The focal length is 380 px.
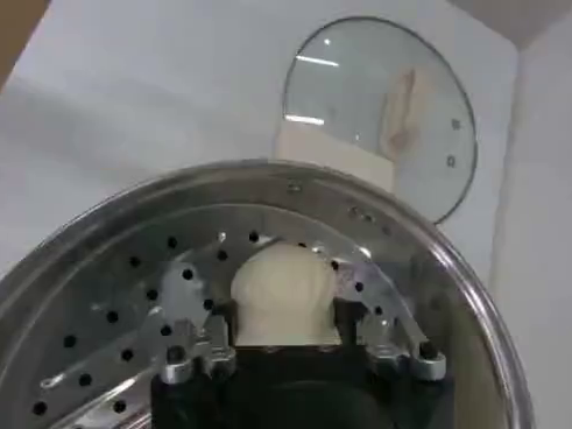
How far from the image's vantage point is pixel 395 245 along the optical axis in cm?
23.7

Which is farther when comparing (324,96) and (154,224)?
(324,96)

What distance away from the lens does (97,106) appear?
1.244 feet

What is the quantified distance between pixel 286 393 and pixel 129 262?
0.15 metres

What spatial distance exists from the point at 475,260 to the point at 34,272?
0.50 meters

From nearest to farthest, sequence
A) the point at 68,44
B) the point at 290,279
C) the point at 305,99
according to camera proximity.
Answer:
1. the point at 290,279
2. the point at 68,44
3. the point at 305,99

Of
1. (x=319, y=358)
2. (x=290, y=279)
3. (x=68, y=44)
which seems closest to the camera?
(x=319, y=358)

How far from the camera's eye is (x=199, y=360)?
124 mm

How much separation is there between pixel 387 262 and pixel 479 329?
0.213 ft

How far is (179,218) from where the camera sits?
0.23 m

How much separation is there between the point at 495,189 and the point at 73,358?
1.782ft

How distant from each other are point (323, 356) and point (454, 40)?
58.6cm

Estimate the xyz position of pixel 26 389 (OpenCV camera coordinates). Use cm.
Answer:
(-13.8, 9.3, 19.2)

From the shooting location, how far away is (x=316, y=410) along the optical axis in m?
0.11

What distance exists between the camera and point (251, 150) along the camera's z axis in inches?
16.75

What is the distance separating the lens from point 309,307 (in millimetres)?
192

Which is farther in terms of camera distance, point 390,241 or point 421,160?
point 421,160

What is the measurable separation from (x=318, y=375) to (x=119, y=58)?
1.304 ft

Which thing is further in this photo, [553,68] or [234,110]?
[553,68]

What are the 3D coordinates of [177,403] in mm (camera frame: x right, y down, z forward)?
(-33, 57, 112)

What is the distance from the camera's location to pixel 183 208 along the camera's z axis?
23.0 cm

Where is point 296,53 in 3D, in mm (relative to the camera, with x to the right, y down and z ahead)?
(13, -200, 475)

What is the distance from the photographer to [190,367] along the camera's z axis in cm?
12.0
